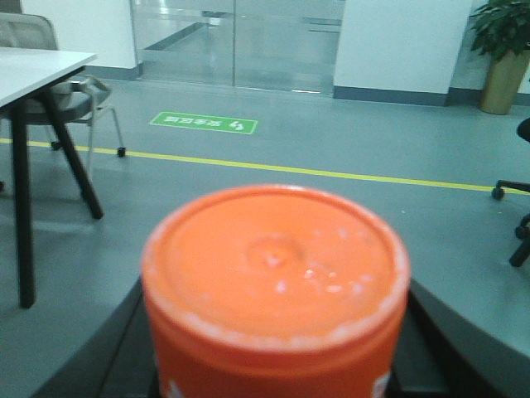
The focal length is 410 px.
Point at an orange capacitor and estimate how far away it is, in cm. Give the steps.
Location: (274, 273)
Endpoints: (144, 291), (407, 291)
Apparent size = 407 - 144 = 263 px
Real size ~ 4.9 cm
Distance = focal length * real size / apparent size = 410 * 4.9 / 263 = 7.6 cm
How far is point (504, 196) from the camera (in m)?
2.070
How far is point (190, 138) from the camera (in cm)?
284.4
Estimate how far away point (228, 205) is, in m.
0.092
